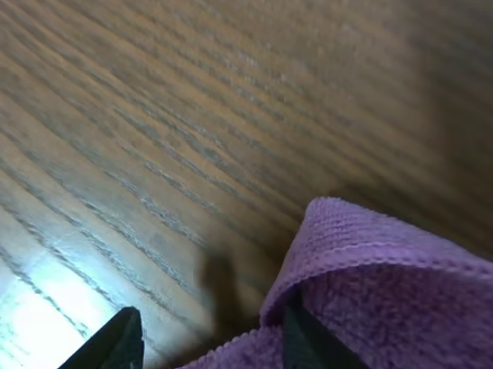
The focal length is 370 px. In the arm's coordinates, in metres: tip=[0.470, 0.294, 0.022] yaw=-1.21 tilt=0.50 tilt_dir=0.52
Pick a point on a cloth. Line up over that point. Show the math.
Cloth: at (391, 325)
Going straight down, the gripper lands at: (214, 309)
Offset right in the picture: about 0.054 m
Offset up in the picture: about -0.001 m
Picture right, in the arm's axes = (cos(yaw), sin(yaw)) = (cos(-1.21), sin(-1.21)) = (0.353, -0.936)
Picture up, in the arm's axes = (-sin(yaw), cos(yaw)) = (0.936, 0.353)
Move = offset right * picture right + offset up * picture up = 0.054 * (0.353, -0.936) + (-0.001) * (0.936, 0.353) = (0.018, -0.051) m
Goal = tip + move = (0.470, 0.294) + (0.018, -0.051) = (0.488, 0.243) m
Length of the move = sqrt(0.018^2 + (-0.051)^2) = 0.054 m
Lined up already (within 0.02 m)? 0.054 >= 0.02, so no
